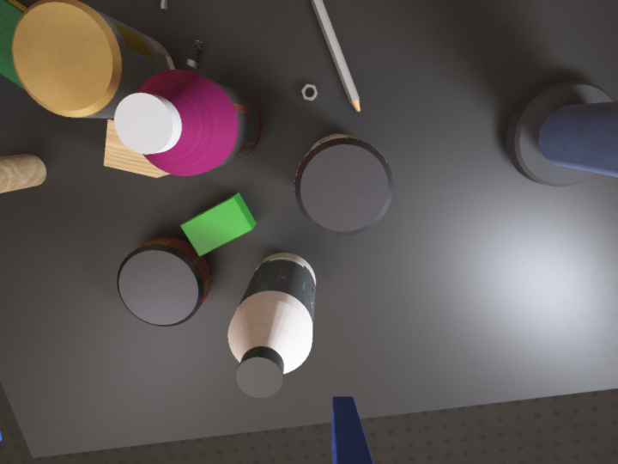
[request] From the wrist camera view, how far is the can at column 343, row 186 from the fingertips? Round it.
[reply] 0.19 m
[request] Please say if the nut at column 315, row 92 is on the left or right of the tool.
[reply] right
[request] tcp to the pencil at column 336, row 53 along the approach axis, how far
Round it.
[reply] 0.29 m
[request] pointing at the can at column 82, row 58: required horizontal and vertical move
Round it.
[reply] left: 0.11 m and up: 0.12 m
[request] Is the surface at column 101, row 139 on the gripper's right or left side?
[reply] left
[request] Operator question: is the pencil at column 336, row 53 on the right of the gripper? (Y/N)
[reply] Y
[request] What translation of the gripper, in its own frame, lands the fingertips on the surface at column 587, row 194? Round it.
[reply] right: 0.30 m, up: 0.01 m and forward: 0.29 m
